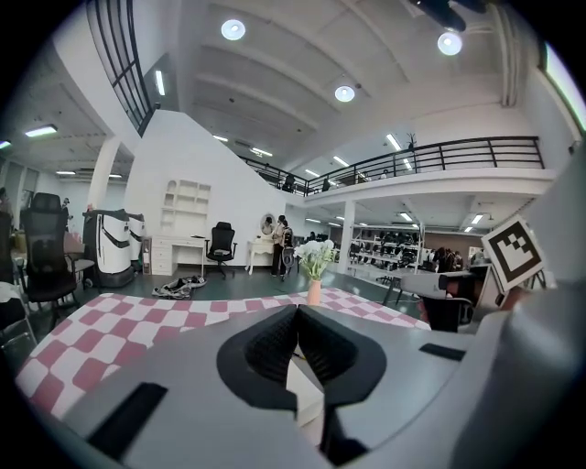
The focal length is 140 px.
Length of the straight line joining the spot at pixel (286, 132) and the spot at pixel (341, 278)? Answer in metres. Leave out the unit.
6.88
Camera-to-spot at pixel (226, 254) range? Answer in metres. Leave out the unit.
2.74
closer to camera: the spot at pixel (344, 205) or the spot at pixel (281, 225)?
spot at pixel (281, 225)
Not the pixel distance, the real one: how far is the spot at pixel (226, 254) from the spot at pixel (344, 205)? Answer in metres. Leave out the unit.
4.41
Depth ordering question: the spot at pixel (310, 160) in front of the spot at pixel (341, 278) relative to the camera?
No.
Say how far the spot at pixel (281, 225) is from the spot at pixel (310, 160). Answer in metres. Leave out the unit.
4.77
How far is the spot at pixel (275, 258) from where the picture was taken? Answer in metres. Leave out the unit.
3.27
